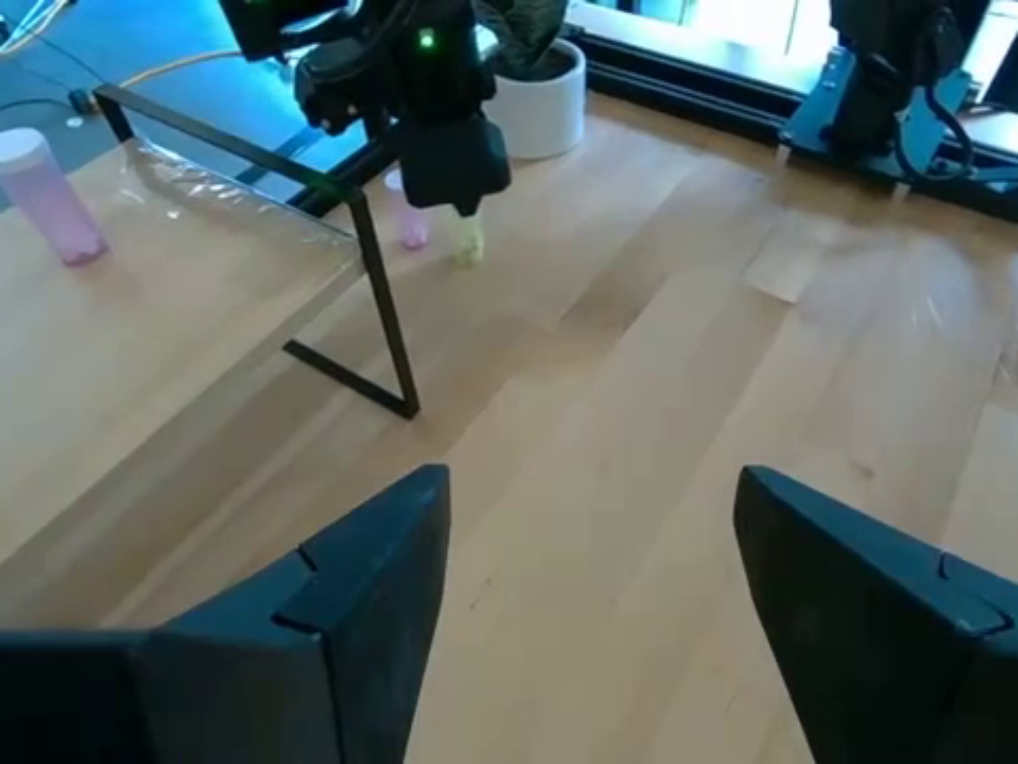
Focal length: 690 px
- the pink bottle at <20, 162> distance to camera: 304 millimeters
